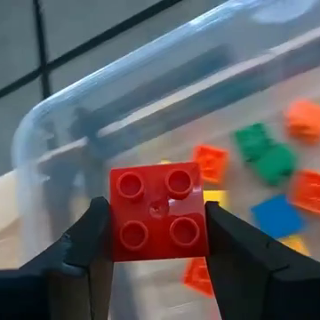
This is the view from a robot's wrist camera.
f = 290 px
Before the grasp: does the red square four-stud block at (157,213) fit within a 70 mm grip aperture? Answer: yes
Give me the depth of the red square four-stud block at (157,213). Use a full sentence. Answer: The estimated depth of the red square four-stud block at (157,213) from the camera is 92 mm.
